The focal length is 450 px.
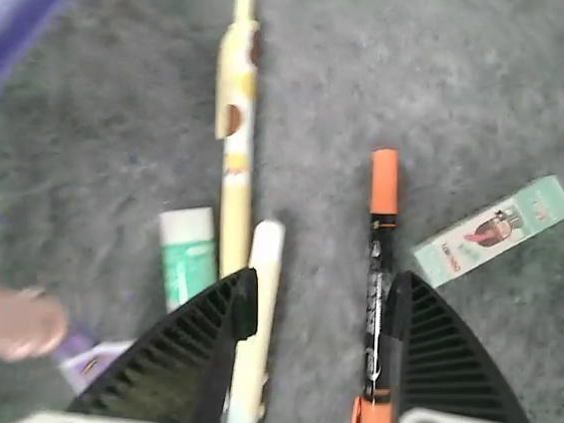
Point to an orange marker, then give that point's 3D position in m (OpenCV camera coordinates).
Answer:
[378, 259], at (0.039, 0.019, 0.183)

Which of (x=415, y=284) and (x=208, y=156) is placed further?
(x=208, y=156)

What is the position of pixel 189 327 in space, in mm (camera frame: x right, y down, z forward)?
(-21, 27, 105)

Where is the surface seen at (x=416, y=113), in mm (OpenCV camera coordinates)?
(57, -42, 190)

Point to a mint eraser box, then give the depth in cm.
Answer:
(492, 231), 17.0 cm

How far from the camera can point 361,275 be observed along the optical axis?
19.1 centimetres

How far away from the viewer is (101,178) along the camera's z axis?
20.1 cm

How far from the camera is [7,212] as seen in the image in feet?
0.671

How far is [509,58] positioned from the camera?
0.615 feet

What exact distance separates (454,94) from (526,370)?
118mm

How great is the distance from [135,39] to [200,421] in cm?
17.2

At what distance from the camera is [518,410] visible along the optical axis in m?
0.079

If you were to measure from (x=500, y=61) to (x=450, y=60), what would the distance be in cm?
2.1

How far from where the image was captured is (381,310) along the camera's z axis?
183 mm

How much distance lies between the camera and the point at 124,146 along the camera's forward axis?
0.201m

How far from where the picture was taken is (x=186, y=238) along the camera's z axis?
7.25 inches

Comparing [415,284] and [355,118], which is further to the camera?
[355,118]

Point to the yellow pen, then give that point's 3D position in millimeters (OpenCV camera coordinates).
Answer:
(234,118), at (-20, -39, 188)

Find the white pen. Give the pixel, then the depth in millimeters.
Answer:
(265, 274), 185 millimeters

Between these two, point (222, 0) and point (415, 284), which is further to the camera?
point (222, 0)

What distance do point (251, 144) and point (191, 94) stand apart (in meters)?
0.036

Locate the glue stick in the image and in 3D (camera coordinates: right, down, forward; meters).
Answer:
[188,259], at (-0.038, 0.019, 0.184)
